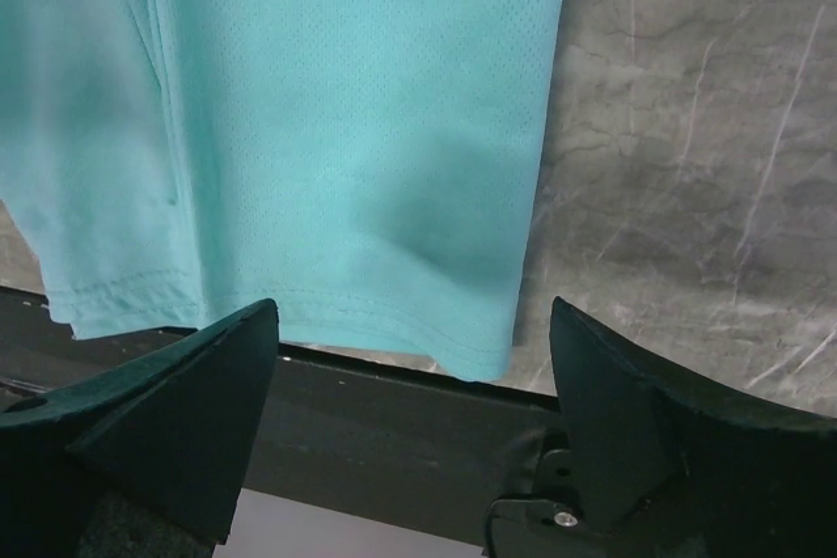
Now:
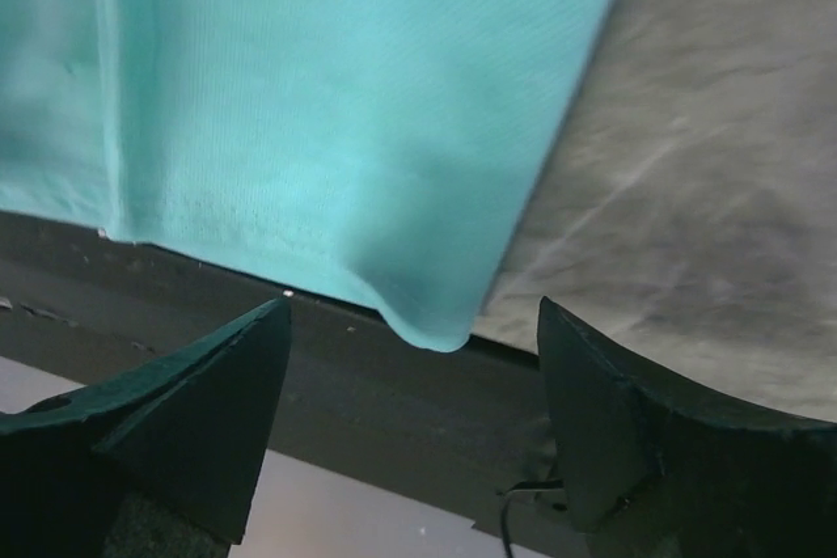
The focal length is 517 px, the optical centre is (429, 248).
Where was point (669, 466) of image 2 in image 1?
on the gripper
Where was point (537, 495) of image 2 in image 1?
[526, 510]
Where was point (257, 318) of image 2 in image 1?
on the gripper
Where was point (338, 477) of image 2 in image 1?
[357, 519]
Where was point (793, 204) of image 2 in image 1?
[653, 241]
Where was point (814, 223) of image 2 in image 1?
[673, 253]
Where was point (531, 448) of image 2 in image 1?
[512, 469]
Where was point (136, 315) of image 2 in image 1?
hidden
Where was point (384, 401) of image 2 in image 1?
[381, 442]
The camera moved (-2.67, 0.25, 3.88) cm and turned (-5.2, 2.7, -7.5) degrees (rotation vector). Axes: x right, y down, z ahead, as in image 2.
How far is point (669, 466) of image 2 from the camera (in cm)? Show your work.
Same point in image 1: it moves with the camera, so can't triangulate
Depth by eye ≈ 6.5 cm
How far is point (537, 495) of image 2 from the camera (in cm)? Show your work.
Same point in image 1: (526, 510)
Lens distortion: small
Corrected for the turn = (526, 510) rotated by (5.2, -2.7, 7.5) degrees = (467, 460)
Parallax in x = 467 - 537 = -70 px
Pixels from centre = 467 - 429 = 38 px
Depth = (focal length · move right - pixels from centre · move ahead) / parallax = (517 · (-2.67) - 38 · 3.88) / (-70) = (-1380.39 - 147.44) / (-70) = -1527.83 / (-70) = 21.8 cm
